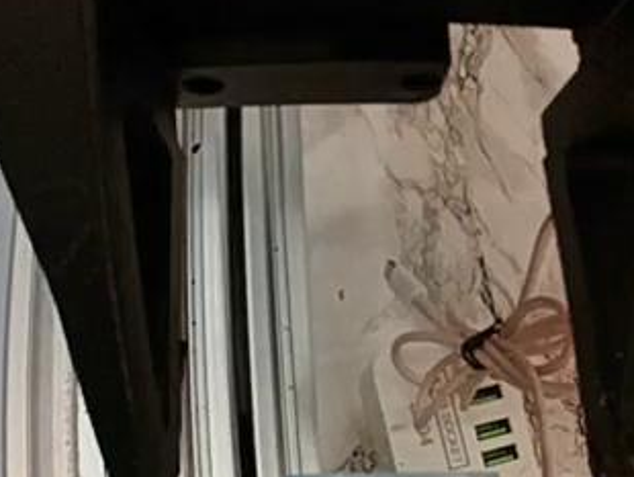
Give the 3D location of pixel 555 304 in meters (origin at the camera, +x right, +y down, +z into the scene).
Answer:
(0.058, 0.016, 0.166)

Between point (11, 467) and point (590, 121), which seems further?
point (11, 467)

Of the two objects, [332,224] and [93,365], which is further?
[332,224]

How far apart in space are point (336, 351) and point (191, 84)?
0.16 metres

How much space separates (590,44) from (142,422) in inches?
3.59

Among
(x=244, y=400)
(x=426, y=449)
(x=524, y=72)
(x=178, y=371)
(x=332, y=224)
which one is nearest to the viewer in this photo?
(x=178, y=371)

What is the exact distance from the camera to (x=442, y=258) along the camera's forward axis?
284mm

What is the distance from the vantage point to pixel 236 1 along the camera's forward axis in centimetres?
10.5

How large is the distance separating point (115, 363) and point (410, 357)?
0.548 feet

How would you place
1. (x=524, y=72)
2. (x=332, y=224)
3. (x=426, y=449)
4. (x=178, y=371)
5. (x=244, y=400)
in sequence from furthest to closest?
1. (x=524, y=72)
2. (x=332, y=224)
3. (x=244, y=400)
4. (x=426, y=449)
5. (x=178, y=371)

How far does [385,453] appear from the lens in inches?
9.19

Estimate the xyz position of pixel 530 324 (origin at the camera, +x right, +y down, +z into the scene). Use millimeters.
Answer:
(53, 21, 169)

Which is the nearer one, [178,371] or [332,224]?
[178,371]

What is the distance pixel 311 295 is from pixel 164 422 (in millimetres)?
180

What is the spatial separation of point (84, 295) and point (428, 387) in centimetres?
16.7

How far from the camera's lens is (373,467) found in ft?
0.82

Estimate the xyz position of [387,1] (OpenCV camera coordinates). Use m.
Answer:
(0.011, -0.039, 0.111)

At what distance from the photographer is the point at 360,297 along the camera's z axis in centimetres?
27.5

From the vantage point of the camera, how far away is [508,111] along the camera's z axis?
316mm

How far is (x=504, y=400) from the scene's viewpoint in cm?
23.3

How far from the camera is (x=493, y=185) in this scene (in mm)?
300

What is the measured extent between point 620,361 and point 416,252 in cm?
18.4

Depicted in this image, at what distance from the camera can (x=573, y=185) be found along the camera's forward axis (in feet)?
0.39
